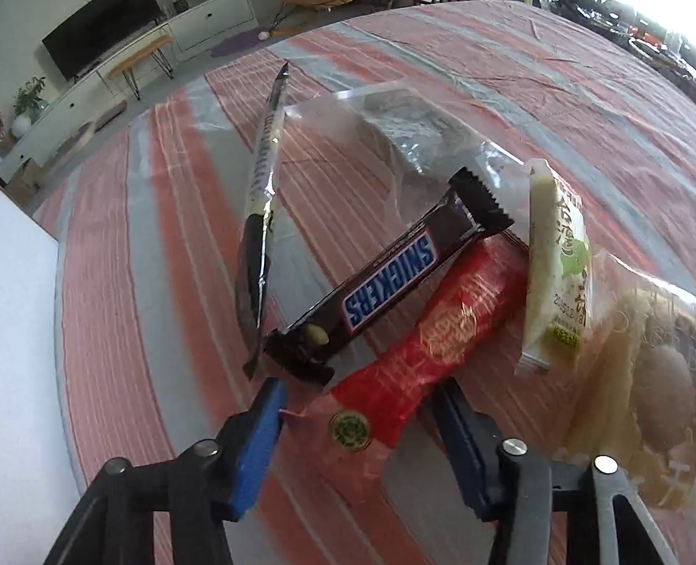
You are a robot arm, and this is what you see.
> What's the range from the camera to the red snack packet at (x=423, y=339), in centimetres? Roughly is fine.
About 10 centimetres.
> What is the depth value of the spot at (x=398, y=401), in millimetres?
Close to 92 millimetres.
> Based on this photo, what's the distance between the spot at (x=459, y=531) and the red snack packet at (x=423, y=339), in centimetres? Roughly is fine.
Roughly 8 centimetres in a straight line.
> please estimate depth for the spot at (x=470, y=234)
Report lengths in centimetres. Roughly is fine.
About 11 centimetres.
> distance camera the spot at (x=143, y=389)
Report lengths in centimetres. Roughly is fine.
The depth is 13 centimetres.
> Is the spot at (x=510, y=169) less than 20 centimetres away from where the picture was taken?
yep
